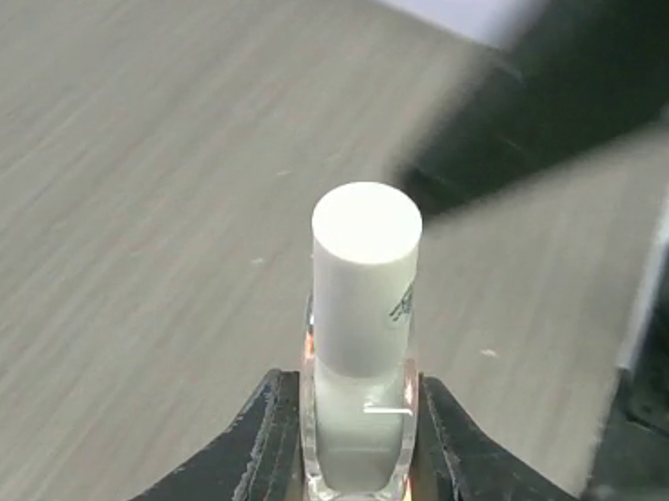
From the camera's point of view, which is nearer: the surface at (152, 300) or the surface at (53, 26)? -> the surface at (152, 300)
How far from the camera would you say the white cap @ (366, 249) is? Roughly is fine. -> 96 millimetres
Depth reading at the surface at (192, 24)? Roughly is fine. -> 719 millimetres
